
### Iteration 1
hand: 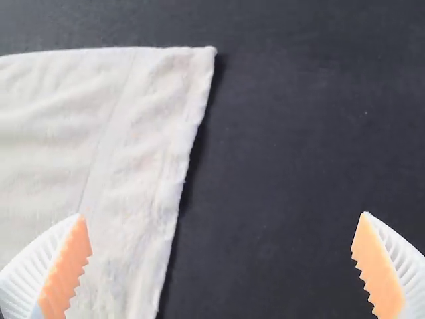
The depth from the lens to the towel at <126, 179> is 284 millimeters.
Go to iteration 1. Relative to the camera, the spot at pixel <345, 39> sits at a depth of 316 millimeters.

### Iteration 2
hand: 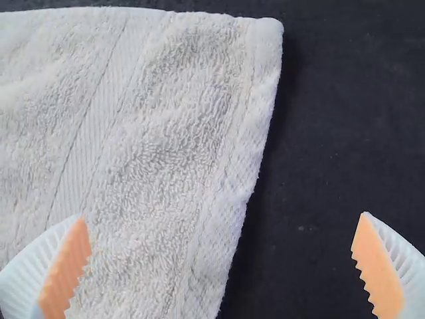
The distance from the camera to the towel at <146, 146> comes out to 155 millimeters.

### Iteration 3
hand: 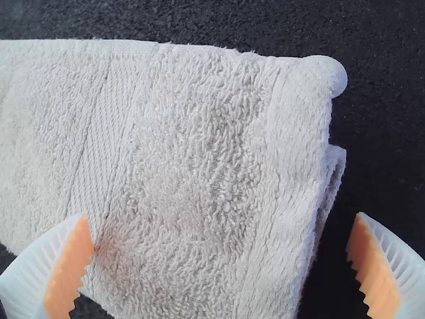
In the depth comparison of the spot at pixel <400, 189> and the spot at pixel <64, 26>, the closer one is the spot at pixel <400, 189>.
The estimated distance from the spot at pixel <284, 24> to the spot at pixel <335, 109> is 36 millimeters.
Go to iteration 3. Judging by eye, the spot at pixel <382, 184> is 108 millimeters from the camera.
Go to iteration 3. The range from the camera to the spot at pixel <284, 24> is 121 millimeters.
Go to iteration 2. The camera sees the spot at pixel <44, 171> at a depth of 161 millimeters.
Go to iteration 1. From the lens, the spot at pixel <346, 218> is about 246 millimeters away.
